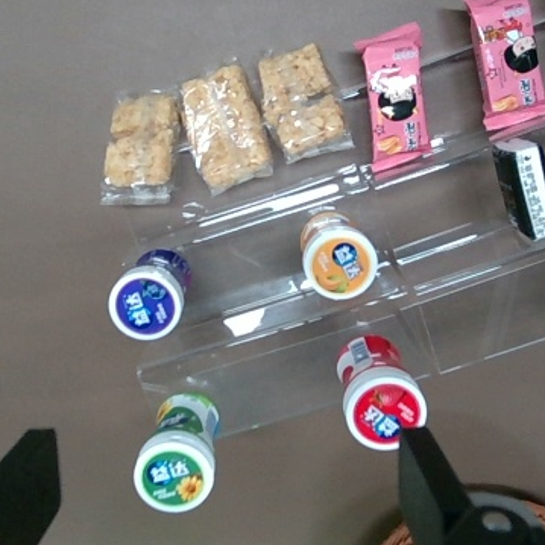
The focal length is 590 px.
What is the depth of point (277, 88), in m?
0.546
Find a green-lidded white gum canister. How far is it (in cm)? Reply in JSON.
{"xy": [175, 463], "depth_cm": 40.1}
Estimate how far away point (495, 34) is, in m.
0.505
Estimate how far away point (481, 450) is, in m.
0.650
